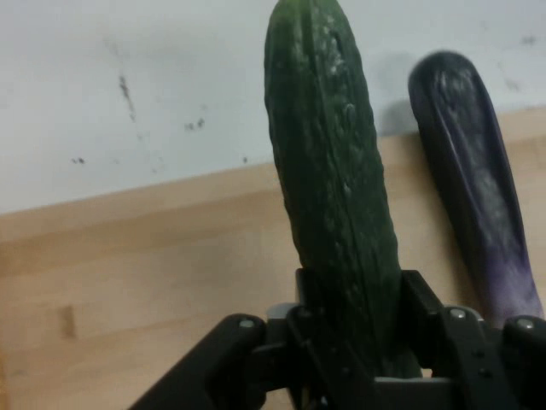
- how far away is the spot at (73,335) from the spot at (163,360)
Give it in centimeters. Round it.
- A string stretched from the spot at (163,360) to the spot at (73,335) would measure 6 centimeters.
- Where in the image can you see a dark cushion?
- I can't find the dark cushion in this picture.
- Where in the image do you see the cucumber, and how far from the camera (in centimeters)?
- (333,188), 15 centimeters
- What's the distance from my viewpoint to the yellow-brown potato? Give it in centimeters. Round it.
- This image doesn't seem to have a yellow-brown potato in it.
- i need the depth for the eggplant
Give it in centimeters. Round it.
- The eggplant appears at a camera distance of 30 centimeters.
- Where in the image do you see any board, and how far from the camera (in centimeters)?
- (127,272), 33 centimeters
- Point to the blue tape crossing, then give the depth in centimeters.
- I can't tell, because I don't see any blue tape crossing.
